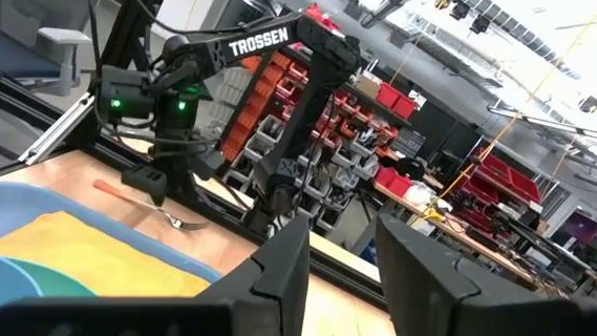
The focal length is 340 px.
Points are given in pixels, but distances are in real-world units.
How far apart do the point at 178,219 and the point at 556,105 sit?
17.280 ft

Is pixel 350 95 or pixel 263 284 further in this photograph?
pixel 350 95

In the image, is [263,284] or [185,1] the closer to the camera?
[263,284]

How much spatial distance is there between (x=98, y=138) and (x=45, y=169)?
0.13 meters

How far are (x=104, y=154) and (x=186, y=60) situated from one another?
291 millimetres

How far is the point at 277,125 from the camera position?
2.38 meters

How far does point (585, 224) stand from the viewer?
4269 millimetres

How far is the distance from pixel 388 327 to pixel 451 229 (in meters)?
1.89

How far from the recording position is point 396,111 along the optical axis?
7.371 ft

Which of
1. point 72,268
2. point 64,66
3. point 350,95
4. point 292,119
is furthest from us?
point 350,95

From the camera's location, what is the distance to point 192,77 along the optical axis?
1.595 feet

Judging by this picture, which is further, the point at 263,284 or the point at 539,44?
the point at 539,44

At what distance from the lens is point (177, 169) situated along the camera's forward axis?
1.915 feet

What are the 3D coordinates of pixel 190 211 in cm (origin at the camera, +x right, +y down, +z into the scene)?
(-20.7, 8.4, 65.6)

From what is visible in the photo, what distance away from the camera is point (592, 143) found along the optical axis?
4.38 metres

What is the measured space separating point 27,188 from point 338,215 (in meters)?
2.16

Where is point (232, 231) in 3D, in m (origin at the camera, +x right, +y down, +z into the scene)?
(-0.130, 0.125, 0.671)

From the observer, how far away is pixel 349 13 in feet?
16.04

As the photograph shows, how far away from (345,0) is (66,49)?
403.0 centimetres

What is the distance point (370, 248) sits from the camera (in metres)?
2.86

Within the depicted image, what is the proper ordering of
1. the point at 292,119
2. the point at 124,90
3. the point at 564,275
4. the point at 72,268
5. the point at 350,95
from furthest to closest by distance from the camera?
the point at 564,275 → the point at 350,95 → the point at 292,119 → the point at 124,90 → the point at 72,268

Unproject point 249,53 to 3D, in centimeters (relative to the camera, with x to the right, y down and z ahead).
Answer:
(-7.4, -17.2, 51.1)

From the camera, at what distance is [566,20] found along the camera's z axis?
3415 mm
